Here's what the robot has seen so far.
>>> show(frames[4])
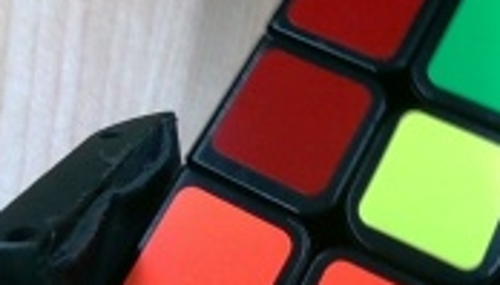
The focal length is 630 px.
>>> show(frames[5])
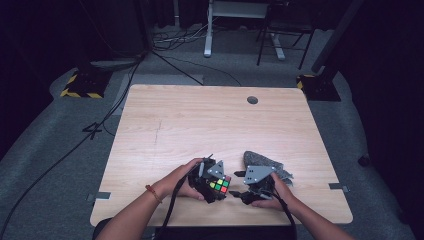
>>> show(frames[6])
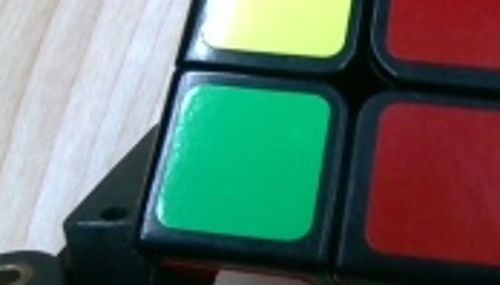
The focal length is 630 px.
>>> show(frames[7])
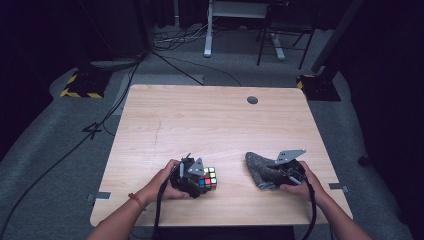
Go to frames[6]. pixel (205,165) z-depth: 6.5 cm
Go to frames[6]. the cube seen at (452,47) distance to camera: 6.3 cm
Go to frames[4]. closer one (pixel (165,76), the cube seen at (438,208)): The cube seen at (438,208)
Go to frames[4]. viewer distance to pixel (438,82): 6.5 cm
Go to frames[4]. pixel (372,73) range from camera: 6.7 cm
